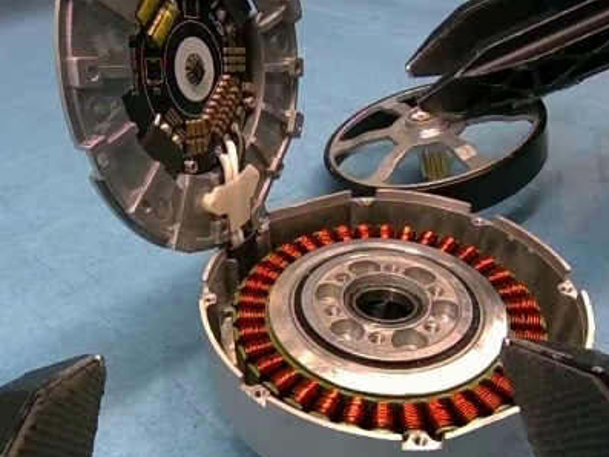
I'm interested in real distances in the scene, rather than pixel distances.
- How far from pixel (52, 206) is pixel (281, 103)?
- around 114 mm
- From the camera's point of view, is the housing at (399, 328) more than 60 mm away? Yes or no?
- yes
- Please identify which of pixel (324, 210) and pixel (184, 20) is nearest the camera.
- pixel (184, 20)
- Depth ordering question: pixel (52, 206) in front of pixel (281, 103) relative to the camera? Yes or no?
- no
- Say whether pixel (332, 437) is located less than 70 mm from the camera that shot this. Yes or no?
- no
